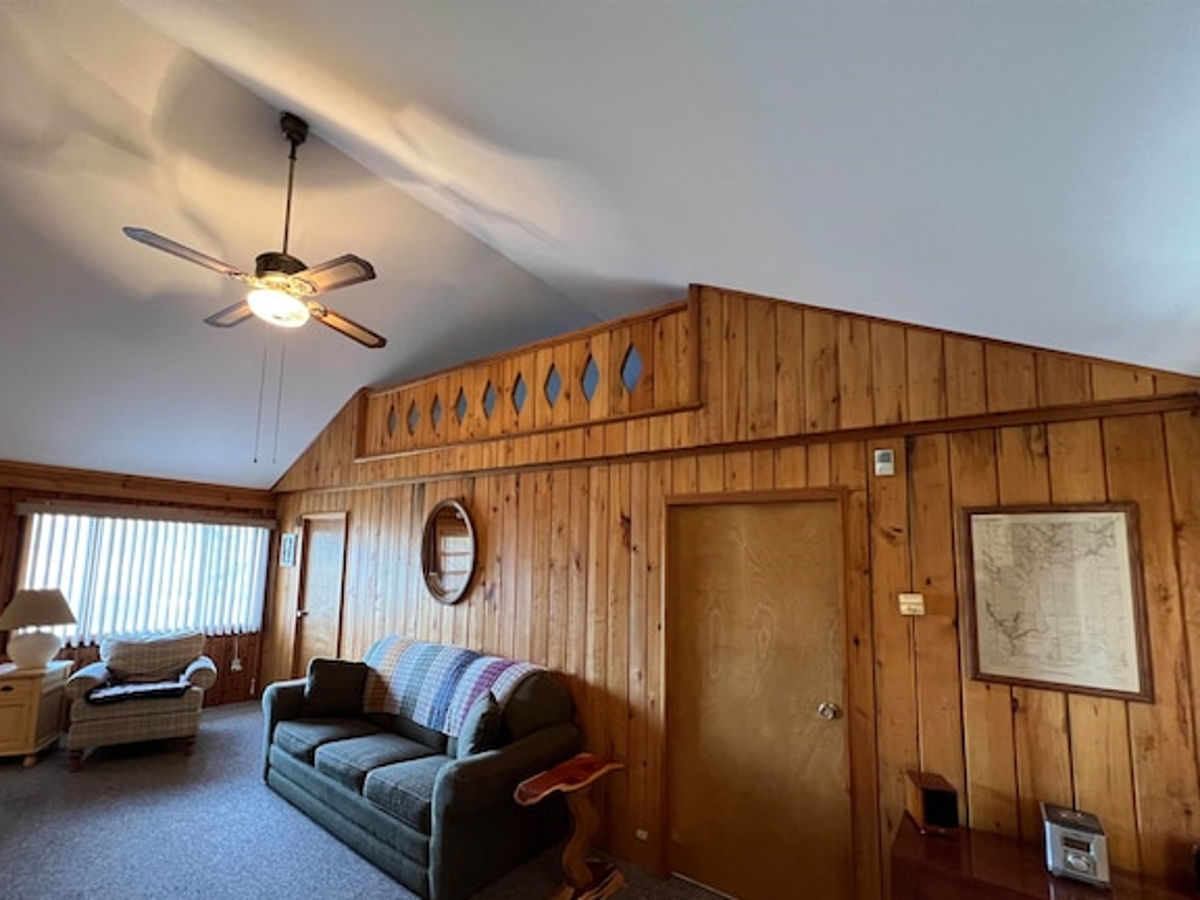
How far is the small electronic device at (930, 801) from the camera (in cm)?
204.3
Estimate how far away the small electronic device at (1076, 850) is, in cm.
175.7
